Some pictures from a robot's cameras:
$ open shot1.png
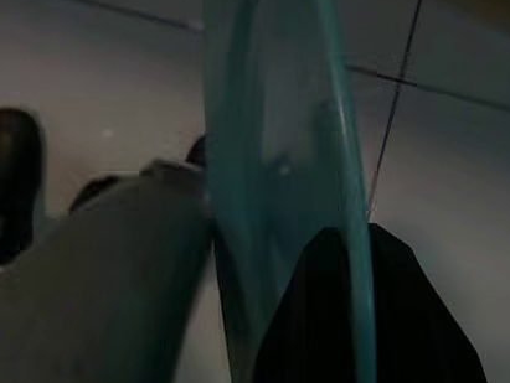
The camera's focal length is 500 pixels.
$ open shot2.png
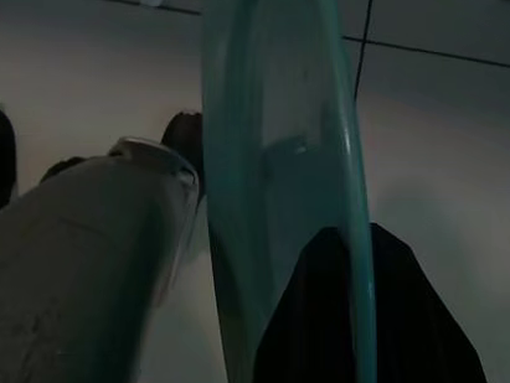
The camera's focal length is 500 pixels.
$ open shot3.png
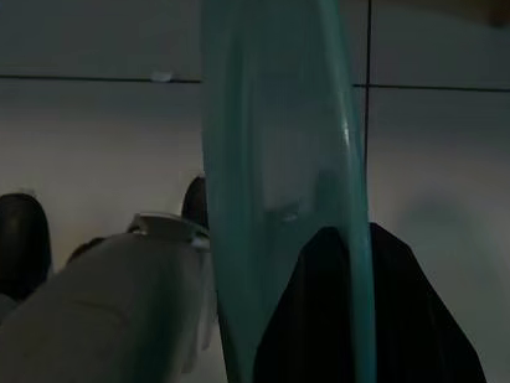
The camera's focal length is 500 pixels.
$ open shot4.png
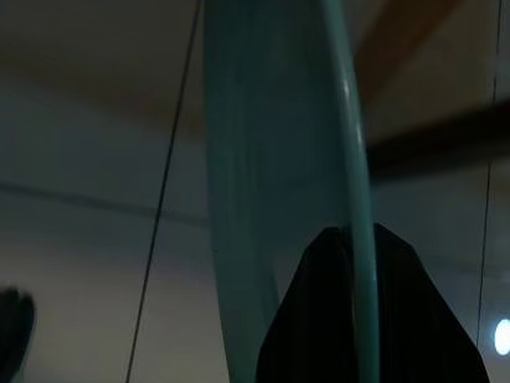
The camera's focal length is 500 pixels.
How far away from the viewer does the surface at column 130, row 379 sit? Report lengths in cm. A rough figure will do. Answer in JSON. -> {"estimate_cm": 64}
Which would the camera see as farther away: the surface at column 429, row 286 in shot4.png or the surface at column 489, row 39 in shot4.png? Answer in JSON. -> {"estimate": "surface at column 489, row 39 in shot4.png"}
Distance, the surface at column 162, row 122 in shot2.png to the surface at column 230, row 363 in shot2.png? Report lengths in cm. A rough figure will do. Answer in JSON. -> {"estimate_cm": 49}
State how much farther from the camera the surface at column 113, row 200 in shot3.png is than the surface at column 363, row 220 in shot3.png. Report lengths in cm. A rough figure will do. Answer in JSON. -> {"estimate_cm": 58}
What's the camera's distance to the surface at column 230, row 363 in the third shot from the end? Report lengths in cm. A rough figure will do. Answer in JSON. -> {"estimate_cm": 18}
